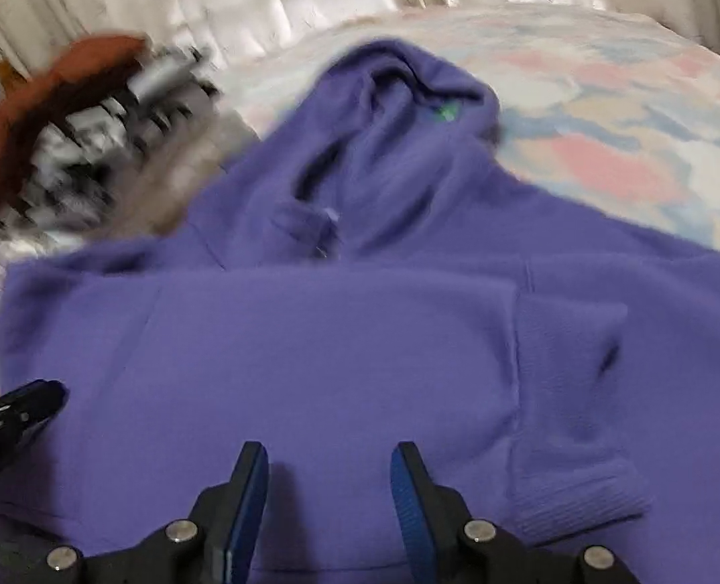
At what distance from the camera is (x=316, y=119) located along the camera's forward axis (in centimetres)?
35.6

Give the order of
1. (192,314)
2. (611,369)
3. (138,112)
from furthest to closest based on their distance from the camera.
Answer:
(138,112)
(192,314)
(611,369)

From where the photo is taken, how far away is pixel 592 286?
0.564 ft

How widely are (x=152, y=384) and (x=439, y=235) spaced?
0.542ft

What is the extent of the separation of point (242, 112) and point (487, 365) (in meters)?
0.513

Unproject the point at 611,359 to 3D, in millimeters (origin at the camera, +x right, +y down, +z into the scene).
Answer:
(104, 24, 145)

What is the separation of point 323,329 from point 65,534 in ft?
0.547

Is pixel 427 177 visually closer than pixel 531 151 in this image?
Yes

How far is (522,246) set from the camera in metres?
0.201

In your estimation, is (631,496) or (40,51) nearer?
(631,496)

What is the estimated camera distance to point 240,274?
220 millimetres

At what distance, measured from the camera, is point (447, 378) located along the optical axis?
0.484 ft

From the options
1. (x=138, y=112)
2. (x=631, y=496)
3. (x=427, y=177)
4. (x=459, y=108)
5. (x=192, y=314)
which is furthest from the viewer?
(x=459, y=108)

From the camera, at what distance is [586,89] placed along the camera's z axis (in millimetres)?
352

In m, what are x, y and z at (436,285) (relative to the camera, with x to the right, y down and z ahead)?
(0.034, -0.003, 0.179)

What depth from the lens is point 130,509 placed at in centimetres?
13.6

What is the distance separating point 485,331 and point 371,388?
5.1cm

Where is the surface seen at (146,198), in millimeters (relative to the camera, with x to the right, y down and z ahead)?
(-176, -84, 306)

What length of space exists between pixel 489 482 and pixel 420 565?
0.057 meters

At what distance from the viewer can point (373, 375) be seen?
155 millimetres

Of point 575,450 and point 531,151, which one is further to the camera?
point 531,151

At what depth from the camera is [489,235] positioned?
210 mm

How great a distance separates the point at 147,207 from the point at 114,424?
0.208 metres
